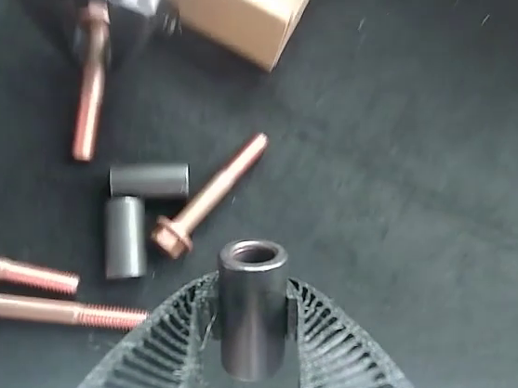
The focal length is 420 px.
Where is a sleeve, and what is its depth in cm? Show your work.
Location: (250, 324)
Edges: (252, 239), (252, 381)
Apparent size = 381 - 239 = 142 px
Physical size ~ 4.1 cm
Depth = focal length * physical size / apparent size = 420 * 4.1 / 142 = 12.1 cm
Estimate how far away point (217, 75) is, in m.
0.23
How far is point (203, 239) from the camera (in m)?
0.21
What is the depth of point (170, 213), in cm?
21.0
